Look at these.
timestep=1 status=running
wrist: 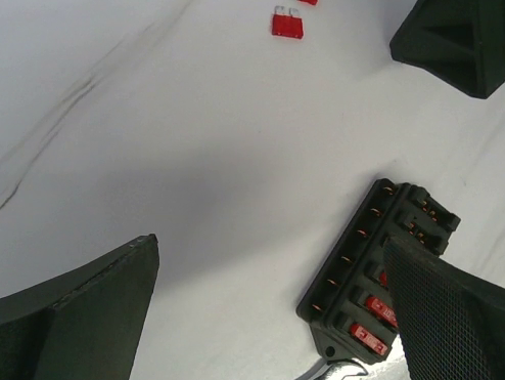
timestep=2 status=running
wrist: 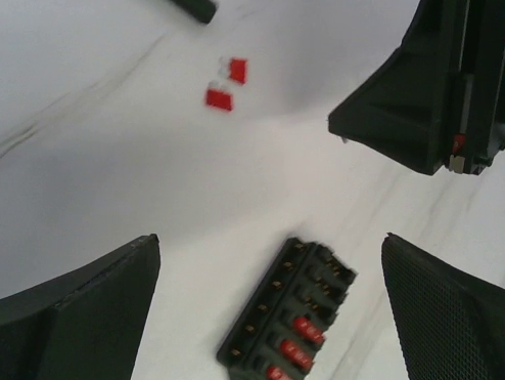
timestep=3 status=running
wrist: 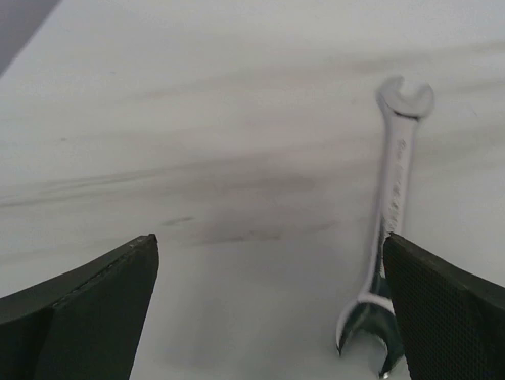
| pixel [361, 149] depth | 21.8 cm |
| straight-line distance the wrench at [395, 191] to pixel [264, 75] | 11.1 cm |
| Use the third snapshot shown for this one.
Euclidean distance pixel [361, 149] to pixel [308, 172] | 3.2 cm |
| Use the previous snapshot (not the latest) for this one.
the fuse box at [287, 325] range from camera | 22.7 cm |
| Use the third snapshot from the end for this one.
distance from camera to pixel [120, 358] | 11.9 cm |
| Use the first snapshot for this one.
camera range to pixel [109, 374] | 11.0 cm |
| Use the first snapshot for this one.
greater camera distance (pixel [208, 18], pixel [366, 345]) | pixel [208, 18] |
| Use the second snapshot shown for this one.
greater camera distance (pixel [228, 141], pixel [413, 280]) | pixel [228, 141] |
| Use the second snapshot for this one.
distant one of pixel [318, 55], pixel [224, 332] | pixel [318, 55] |
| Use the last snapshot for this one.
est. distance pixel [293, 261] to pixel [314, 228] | 2.0 cm |
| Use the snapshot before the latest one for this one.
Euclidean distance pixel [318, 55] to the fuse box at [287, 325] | 22.0 cm |
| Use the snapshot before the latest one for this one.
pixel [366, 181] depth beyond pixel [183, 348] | 9.8 cm |
